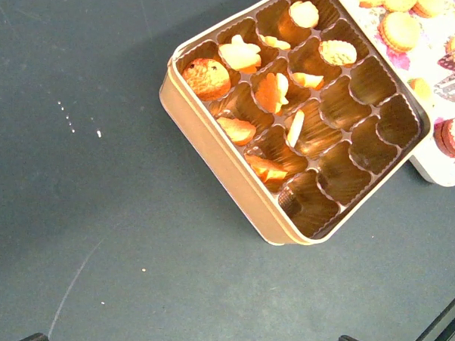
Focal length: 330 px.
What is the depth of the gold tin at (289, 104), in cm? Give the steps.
Real size ≈ 18.0 cm
Endpoints: (225, 19), (363, 200)
Size in pixels = sqrt((363 - 225)^2 + (200 - 19)^2) = 228 px
Distance from the camera = focal length * real size / size in pixels = 330 * 18.0 / 228 = 26.1 cm
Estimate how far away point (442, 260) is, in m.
0.329
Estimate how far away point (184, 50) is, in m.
0.247
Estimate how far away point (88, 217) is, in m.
0.255
